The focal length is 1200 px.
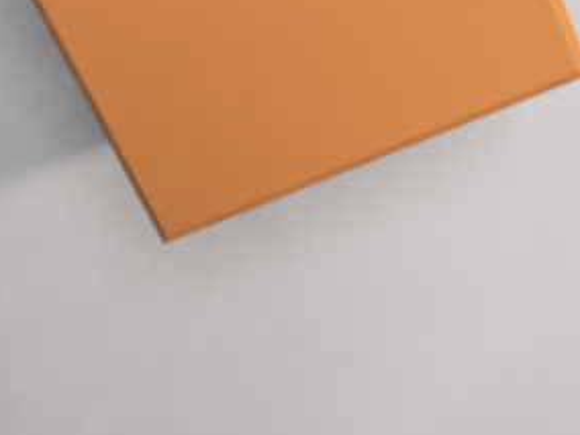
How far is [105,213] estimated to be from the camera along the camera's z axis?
0.633 ft

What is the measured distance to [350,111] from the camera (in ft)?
0.422

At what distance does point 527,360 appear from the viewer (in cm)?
19.8

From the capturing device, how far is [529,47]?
124 millimetres

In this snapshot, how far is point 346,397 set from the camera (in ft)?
0.668

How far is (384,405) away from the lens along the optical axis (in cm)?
20.4

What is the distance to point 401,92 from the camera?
127mm

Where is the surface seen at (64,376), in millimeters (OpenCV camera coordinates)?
(-37, 26, 206)

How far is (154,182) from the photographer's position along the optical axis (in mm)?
134

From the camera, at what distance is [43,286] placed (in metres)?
0.199
